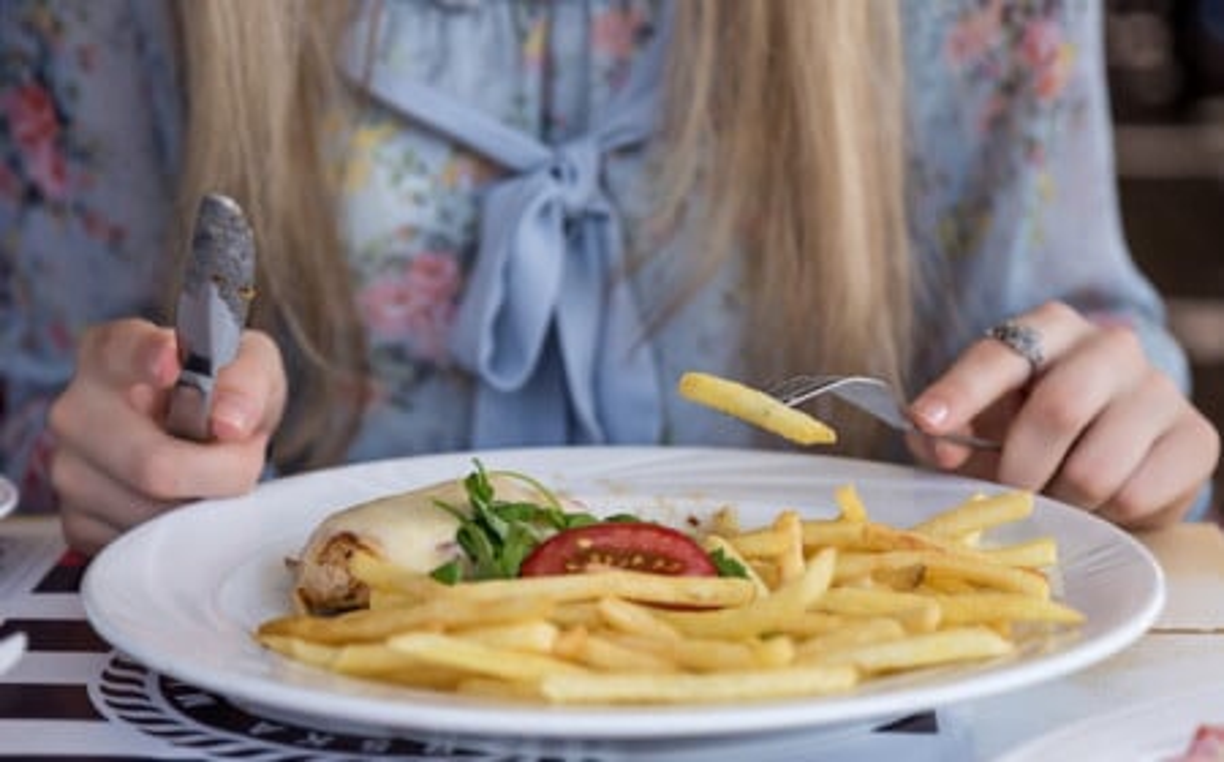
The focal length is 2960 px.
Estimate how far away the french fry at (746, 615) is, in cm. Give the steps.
Opposite edges: (671, 624), (837, 553)
True size ≈ 4.1 cm
Apparent size = √((837 - 671)² + (624 - 553)²) = 181 px
Depth = focal length × true size / apparent size = 2960 × 4.1 / 181 = 67.0 cm
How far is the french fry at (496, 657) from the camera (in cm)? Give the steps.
Opposite edges: (393, 637), (576, 673)
True size ≈ 4.1 cm
Apparent size = √((576 - 393)² + (673 - 637)²) = 187 px
Depth = focal length × true size / apparent size = 2960 × 4.1 / 187 = 64.9 cm
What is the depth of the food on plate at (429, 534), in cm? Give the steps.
Opposite edges: (293, 601), (541, 483)
True size ≈ 6.7 cm
Apparent size = √((541 - 293)² + (601 - 483)²) = 275 px
Depth = focal length × true size / apparent size = 2960 × 6.7 / 275 = 72.1 cm
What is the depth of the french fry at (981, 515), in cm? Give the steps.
Opposite edges: (917, 532), (1033, 495)
True size ≈ 3.1 cm
Apparent size = √((1033 - 917)² + (532 - 495)²) = 122 px
Depth = focal length × true size / apparent size = 2960 × 3.1 / 122 = 75.2 cm
